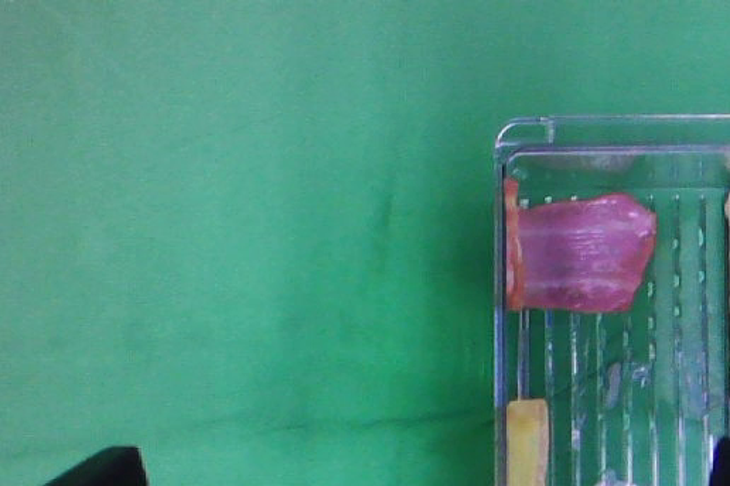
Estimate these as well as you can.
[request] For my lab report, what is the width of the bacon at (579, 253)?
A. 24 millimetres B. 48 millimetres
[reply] B.
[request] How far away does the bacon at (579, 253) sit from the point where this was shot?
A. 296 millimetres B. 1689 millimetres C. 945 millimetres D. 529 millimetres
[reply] A.
